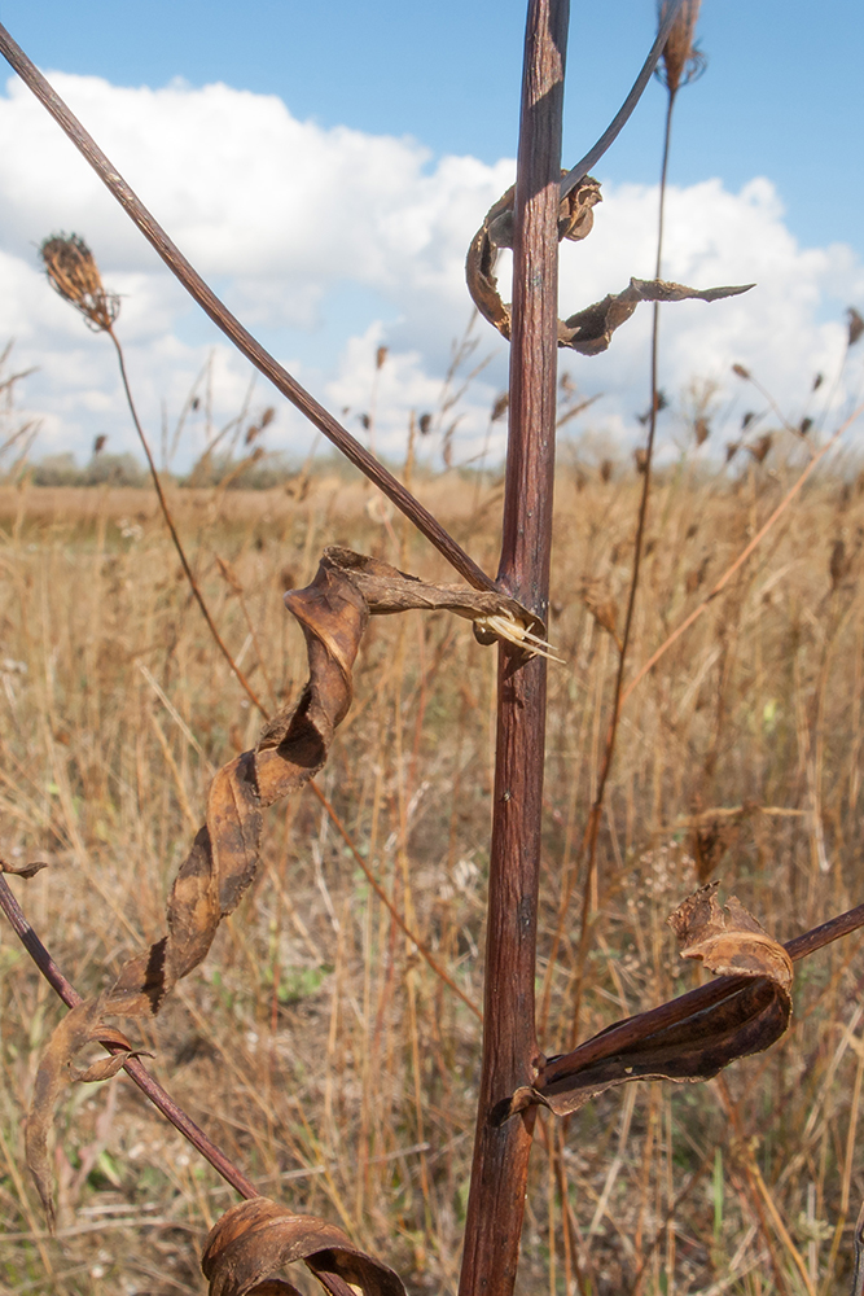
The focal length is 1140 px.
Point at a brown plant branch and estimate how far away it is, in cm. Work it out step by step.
Position in the image: (174, 529)
Endpoints: (104, 331), (263, 716)
Size in the image = sqrt((263 - 104)^2 + (716 - 331)^2) = 417 px
Physical size ≈ 13.3 cm
Depth = focal length * physical size / size in the image = 1140 * 13.3 / 417 = 36.4 cm
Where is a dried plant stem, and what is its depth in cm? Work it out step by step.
Position in the image: (634, 590)
Endpoints: (579, 1010), (672, 92)
Size in the image = sqrt((672 - 579)^2 + (1010 - 92)^2) = 923 px
Physical size ≈ 29.0 cm
Depth = focal length * physical size / size in the image = 1140 * 29.0 / 923 = 35.8 cm
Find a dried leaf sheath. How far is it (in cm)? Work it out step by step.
Position in the image: (249, 802)
Endpoints: (31, 1165), (404, 574)
Size in the image = sqrt((404 - 31)^2 + (1165 - 574)^2) = 699 px
Physical size ≈ 12.2 cm
Depth = focal length * physical size / size in the image = 1140 * 12.2 / 699 = 19.9 cm
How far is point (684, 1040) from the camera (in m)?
0.218
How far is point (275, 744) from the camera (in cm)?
20.2
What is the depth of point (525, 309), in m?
0.216
